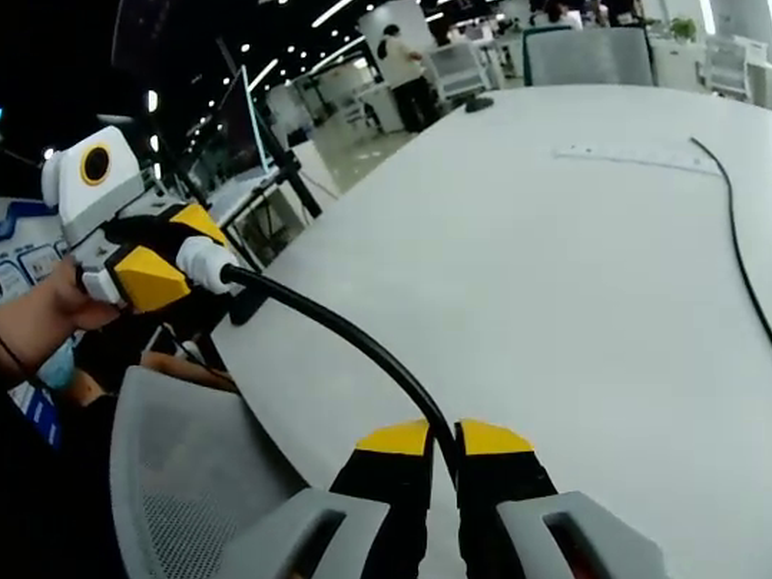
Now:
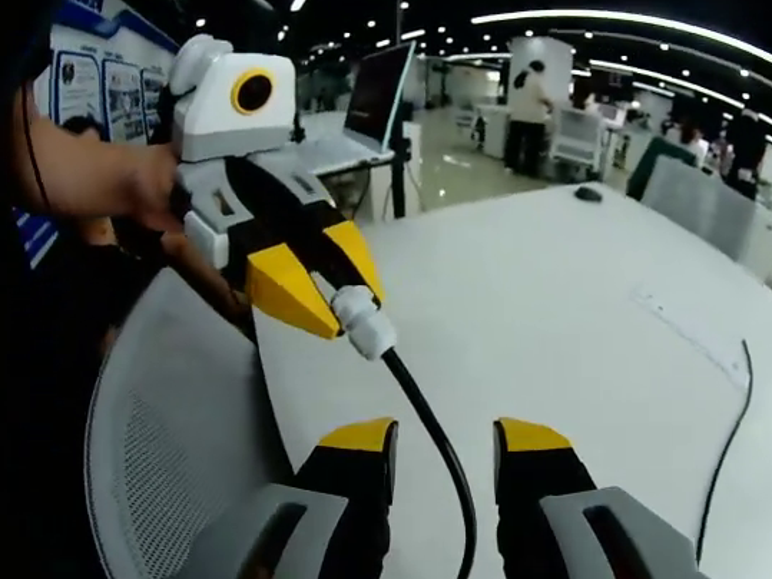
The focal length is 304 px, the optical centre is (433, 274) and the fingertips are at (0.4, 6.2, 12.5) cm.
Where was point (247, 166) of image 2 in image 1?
[118, 222]
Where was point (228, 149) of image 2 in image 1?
[99, 218]
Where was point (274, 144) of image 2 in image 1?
[133, 195]
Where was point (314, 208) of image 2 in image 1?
[165, 214]
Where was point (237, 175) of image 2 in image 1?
[111, 231]
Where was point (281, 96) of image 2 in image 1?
[118, 155]
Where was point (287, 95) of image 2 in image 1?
[122, 153]
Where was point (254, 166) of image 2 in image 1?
[123, 219]
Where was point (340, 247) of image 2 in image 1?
[183, 223]
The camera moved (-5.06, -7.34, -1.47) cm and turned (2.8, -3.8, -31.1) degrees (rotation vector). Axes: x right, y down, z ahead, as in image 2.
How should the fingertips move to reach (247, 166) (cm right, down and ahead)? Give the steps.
Match in image 1: (118, 222)
Lens distortion: too large to triangulate
Depth ≈ 14.7 cm
Right of the camera ≈ -11.1 cm
Down from the camera ≈ -6.4 cm
From the fingertips = (right, down, depth) - fingertips = (-11.1, -6.4, 14.7) - (0.4, 6.2, 12.5) = (-11.5, -12.6, 2.2) cm
Between the fingers? no
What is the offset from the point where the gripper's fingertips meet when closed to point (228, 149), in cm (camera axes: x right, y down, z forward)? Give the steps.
Match in image 1: (99, 218)
Lens distortion: too large to triangulate
Depth ≈ 13.1 cm
Right of the camera ≈ -11.5 cm
Down from the camera ≈ -7.0 cm
From the fingertips = (right, down, depth) - fingertips = (-11.5, -7.0, 13.1) - (0.4, 6.2, 12.5) = (-11.9, -13.2, 0.6) cm
Between the fingers? no
